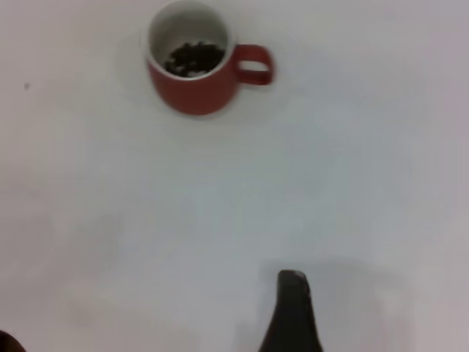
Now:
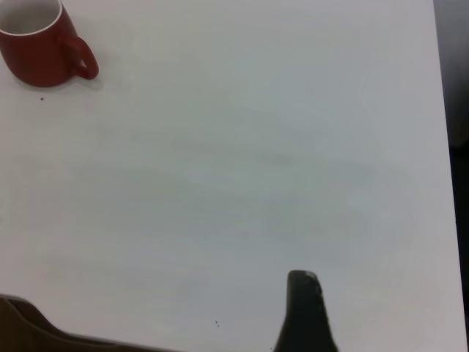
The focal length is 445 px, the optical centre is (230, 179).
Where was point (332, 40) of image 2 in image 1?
[392, 16]
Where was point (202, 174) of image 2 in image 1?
[204, 200]
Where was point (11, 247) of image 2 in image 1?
out of view
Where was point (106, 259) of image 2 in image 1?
[91, 296]
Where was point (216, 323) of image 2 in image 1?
out of view
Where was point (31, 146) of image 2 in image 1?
[12, 149]
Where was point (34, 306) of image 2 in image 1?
[16, 341]
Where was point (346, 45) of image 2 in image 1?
[411, 26]
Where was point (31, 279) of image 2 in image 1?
[14, 312]
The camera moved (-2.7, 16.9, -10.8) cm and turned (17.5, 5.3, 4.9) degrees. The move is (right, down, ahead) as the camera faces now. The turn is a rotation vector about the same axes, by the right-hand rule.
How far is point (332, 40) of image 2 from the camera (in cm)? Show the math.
In image 1: (392, 16)
Lens distortion: small
With the camera's turn undone = (392, 16) rotated by (-17.5, -5.3, -4.9) degrees = (330, 151)
Disparity in y = 151 - 40 = 111 px
Pixels from centre = 151 - 179 = -28 px
Depth = (focal length * move down - pixels from centre * move ahead) / disparity = (445 * 16.9 - (-28) * (-10.8)) / 111 = (7520.5 - 302.4) / 111 = 7218.1 / 111 = 65.0 cm
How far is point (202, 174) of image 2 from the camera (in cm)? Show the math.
In image 1: (204, 200)
Lens distortion: small
With the camera's turn undone = (204, 200) rotated by (-17.5, -5.3, -4.9) degrees = (167, 348)
Disparity in y = 348 - 174 = 174 px
Pixels from centre = 348 - 179 = 169 px
Depth = (focal length * move down - pixels from centre * move ahead) / disparity = (445 * 16.9 - 169 * (-10.8)) / 174 = (7520.5 - (-1825.2)) / 174 = 9345.7 / 174 = 53.7 cm
